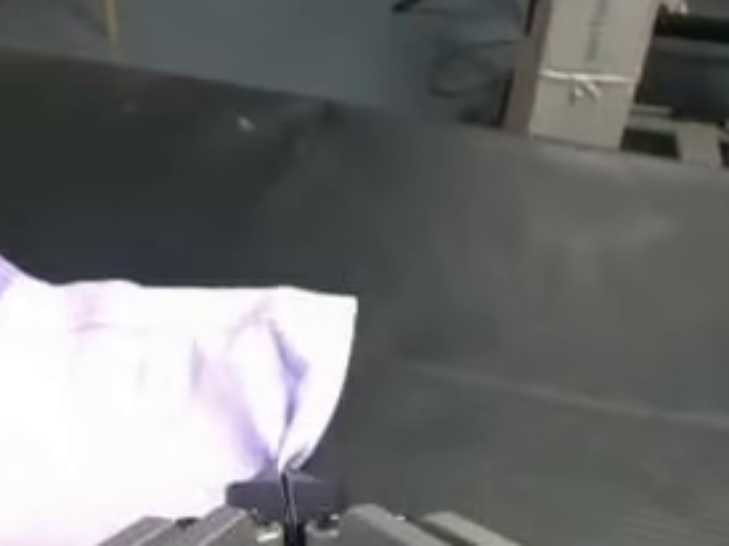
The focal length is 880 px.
- The spot at <475, 83> is how far from the spot at <62, 202>, in cm?
- About 174.2 cm
- From the camera, how far is the spot at <475, 83>, in cm?
- About 197.1 cm
- What's the range from the camera to the spot at <454, 27>, in cm?
- About 217.7 cm
- what is distance of the spot at <62, 202> to the camera
Measure in cm.
- About 30.8 cm
- Could you estimate how far the spot at <576, 19> is from the camera, in cm?
- About 103.1 cm
- Quick one: depth of the spot at <581, 181>, in cm?
- About 33.6 cm
- Can you tell how far the spot at <417, 462> is from the camera, in cm?
- About 23.7 cm
